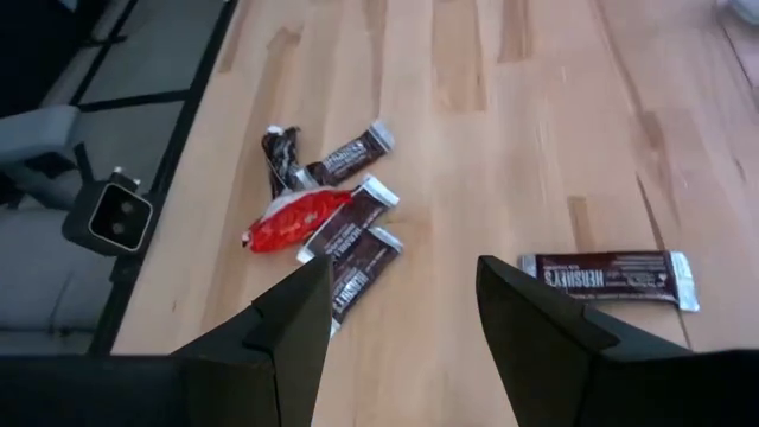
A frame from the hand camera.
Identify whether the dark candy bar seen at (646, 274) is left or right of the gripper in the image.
right

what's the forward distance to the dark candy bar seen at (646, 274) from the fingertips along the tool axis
That'd be 0.087 metres.

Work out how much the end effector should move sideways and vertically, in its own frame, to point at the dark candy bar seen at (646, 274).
Go 0.136 metres to the right and 0.049 metres down.

